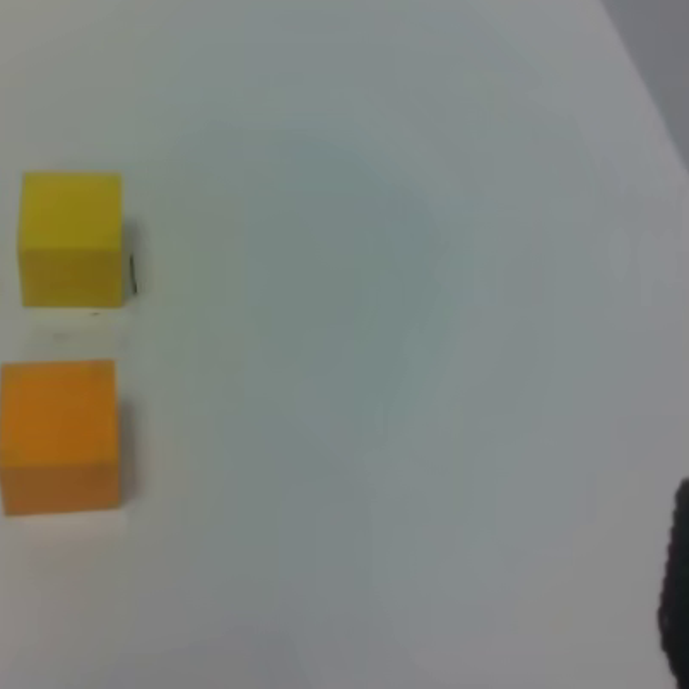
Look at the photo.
Operator: If the image were displayed upside down on a monitor, which of the yellow cube seen at x=70, y=211 or the orange cube seen at x=57, y=407 would a viewer see further down the screen?
[1] the yellow cube
[2] the orange cube
Robot: 1
Operator: A curtain is lowered over the photo from its top edge. Which of the yellow cube seen at x=70, y=211 or the orange cube seen at x=57, y=407 gets covered first?
[1] the orange cube
[2] the yellow cube
Robot: 2
